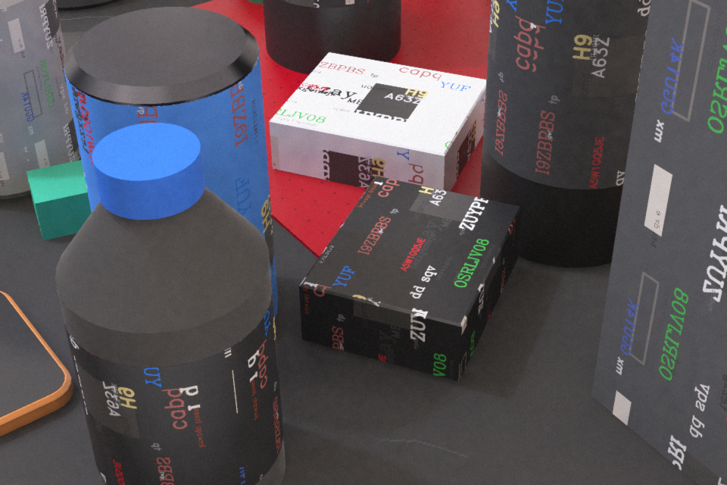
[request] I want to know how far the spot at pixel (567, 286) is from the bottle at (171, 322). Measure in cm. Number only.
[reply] 20.8
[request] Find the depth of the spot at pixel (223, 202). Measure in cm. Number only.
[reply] 34.2
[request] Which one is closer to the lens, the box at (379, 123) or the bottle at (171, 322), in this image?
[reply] bottle
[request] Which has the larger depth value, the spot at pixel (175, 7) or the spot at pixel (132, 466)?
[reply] spot at pixel (175, 7)
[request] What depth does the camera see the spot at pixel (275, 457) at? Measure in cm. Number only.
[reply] 37.9
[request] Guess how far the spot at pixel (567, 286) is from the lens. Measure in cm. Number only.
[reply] 47.5
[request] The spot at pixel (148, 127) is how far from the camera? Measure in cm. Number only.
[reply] 32.9
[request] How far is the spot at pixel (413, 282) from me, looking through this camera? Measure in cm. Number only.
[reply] 43.0
